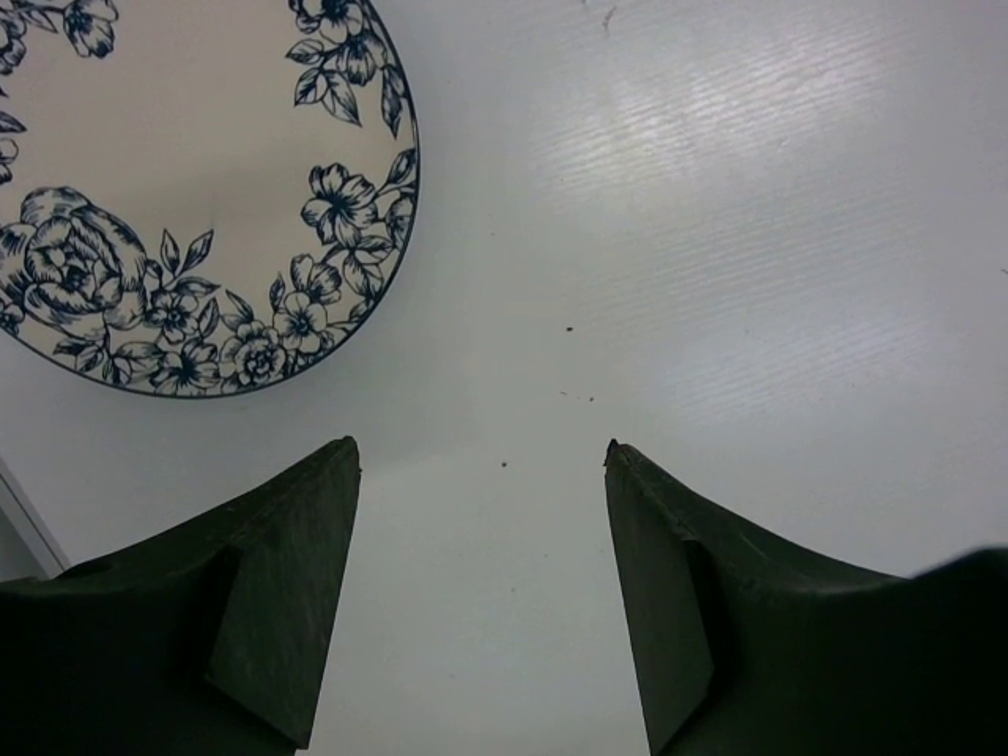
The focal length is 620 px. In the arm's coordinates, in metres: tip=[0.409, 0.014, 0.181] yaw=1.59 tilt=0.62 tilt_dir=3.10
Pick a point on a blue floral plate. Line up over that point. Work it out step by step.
Blue floral plate: pixel (211, 158)
Where the gripper would land: (479, 333)
Error right in the picture: about -0.118 m
Error up in the picture: about 0.084 m
Picture right, in the arm's axes = (cos(yaw), sin(yaw)) = (cos(1.59), sin(1.59)) = (-0.019, 1.000)
Picture up, in the arm's axes = (-sin(yaw), cos(yaw)) = (-1.000, -0.019)
Move = error right * picture right + error up * picture up = -0.118 * (-0.019, 1.000) + 0.084 * (-1.000, -0.019) = (-0.082, -0.120) m
New position = tip + move = (0.409, 0.014) + (-0.082, -0.120) = (0.327, -0.106) m
Length of the move = sqrt((-0.082)^2 + (-0.120)^2) = 0.145 m
Lined up before moving (within 0.02 m)? 0.145 >= 0.02, so no
